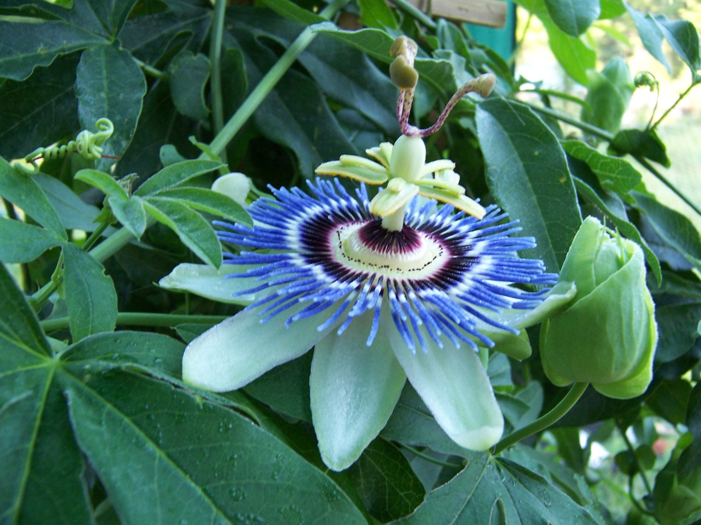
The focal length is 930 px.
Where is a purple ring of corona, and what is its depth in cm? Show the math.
Location: (371, 282)
Endpoints: (220, 237), (554, 282)
Size in the image = sqrt((554 - 220)^2 + (282 - 237)^2) = 337 px
Physical size: about 6.3 cm
Distance = focal length * physical size / size in the image = 930 * 6.3 / 337 = 17.4 cm
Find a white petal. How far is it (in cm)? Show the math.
Location: (353, 391)
Endpoints: (337, 470), (368, 311)
Size in the image = sqrt((368 - 337)^2 + (470 - 311)^2) = 162 px
Physical size: about 2.7 cm
Distance = focal length * physical size / size in the image = 930 * 2.7 / 162 = 15.5 cm
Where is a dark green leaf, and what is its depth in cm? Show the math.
Location: (529, 177)
Endpoints: (494, 99), (564, 257)
Size in the image = sqrt((564 - 494)^2 + (257 - 99)^2) = 173 px
Physical size: about 3.5 cm
Distance = focal length * physical size / size in the image = 930 * 3.5 / 173 = 18.8 cm
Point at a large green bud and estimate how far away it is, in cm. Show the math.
Location: (602, 318)
Endpoints: (602, 393), (604, 227)
Size in the image = sqrt((604 - 602)^2 + (393 - 227)^2) = 166 px
Physical size: about 2.7 cm
Distance = focal length * physical size / size in the image = 930 * 2.7 / 166 = 15.1 cm
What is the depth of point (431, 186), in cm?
17.2
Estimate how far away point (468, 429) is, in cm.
14.5
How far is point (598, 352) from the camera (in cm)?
14.7
